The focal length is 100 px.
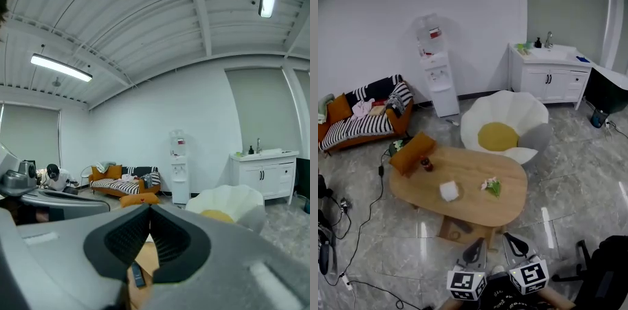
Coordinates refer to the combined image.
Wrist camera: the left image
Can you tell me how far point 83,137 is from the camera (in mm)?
2888

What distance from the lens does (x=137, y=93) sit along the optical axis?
2271mm

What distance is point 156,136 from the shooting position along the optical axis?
7.089ft

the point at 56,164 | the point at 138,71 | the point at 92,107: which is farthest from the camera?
the point at 92,107

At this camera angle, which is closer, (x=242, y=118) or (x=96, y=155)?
(x=242, y=118)

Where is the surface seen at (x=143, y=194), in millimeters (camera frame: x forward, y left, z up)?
(982, 113, -386)

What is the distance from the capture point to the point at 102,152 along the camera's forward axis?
2938 mm

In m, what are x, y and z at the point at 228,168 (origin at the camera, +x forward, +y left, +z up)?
(1.606, -1.284, -0.243)

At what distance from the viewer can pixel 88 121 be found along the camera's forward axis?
120.30 inches

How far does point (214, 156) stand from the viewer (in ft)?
5.60

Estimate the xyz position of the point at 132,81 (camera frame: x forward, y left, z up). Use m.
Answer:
(2.123, 0.524, 1.730)

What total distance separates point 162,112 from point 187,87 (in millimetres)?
728

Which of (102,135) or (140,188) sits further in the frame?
(102,135)

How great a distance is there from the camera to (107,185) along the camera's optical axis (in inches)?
79.99

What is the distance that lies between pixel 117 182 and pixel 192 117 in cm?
197.7

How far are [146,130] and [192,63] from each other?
69.63 inches

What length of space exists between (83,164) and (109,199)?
1.63m

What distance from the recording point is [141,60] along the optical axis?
5.462ft

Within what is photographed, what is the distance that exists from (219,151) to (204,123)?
561 mm

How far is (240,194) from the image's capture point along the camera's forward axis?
0.94 metres

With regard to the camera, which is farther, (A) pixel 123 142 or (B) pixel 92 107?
(B) pixel 92 107

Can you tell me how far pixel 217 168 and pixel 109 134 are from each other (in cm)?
274.0

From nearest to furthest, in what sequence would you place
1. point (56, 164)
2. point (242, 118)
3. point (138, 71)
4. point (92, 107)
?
point (242, 118)
point (138, 71)
point (56, 164)
point (92, 107)
